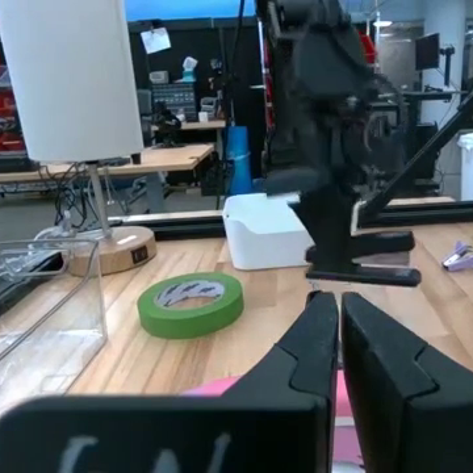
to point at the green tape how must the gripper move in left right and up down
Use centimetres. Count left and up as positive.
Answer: 15.2, -18.0
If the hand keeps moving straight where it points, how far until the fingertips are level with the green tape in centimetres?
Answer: 29.7
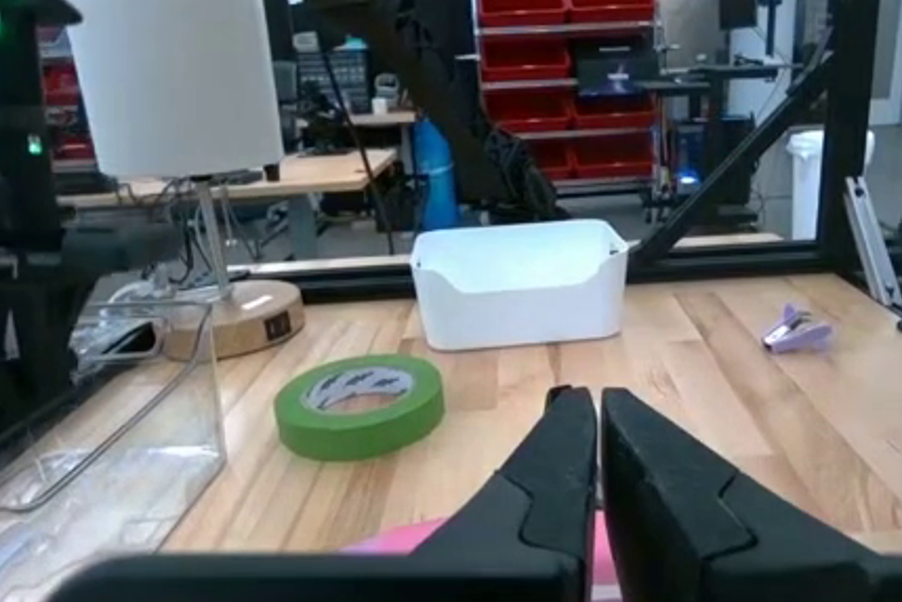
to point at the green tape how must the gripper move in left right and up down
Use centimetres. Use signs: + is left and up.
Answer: 14.6, -17.9
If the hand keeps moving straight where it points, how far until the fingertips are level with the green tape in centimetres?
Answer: 29.6
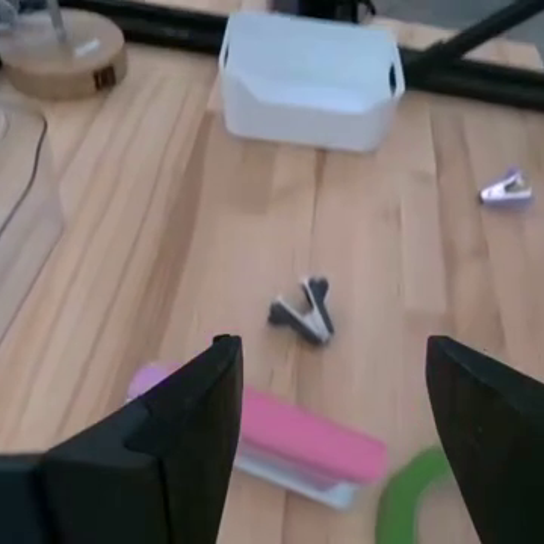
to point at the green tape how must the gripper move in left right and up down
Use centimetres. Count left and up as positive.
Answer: -8.2, -18.9
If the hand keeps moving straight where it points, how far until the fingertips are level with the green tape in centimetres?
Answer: 17.8
